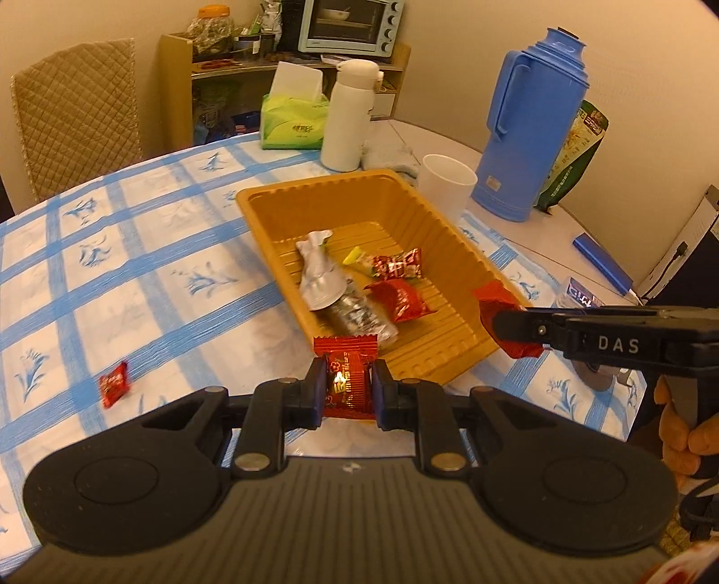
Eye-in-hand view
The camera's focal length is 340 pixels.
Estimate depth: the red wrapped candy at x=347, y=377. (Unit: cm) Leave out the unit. 14.3
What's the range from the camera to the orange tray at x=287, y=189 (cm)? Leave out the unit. 36.0
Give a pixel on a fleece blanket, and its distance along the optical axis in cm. not in view
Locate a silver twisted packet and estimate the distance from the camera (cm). x=320, y=274, 33.0 cm
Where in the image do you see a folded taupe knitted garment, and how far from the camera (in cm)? not visible
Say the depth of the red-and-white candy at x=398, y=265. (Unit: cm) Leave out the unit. 36.3
